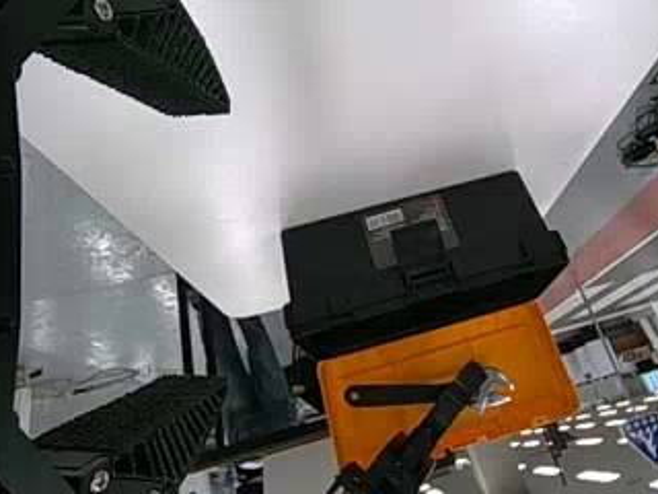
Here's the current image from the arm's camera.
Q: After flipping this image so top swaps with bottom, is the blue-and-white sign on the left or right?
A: right
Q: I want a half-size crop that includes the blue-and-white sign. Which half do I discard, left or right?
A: left
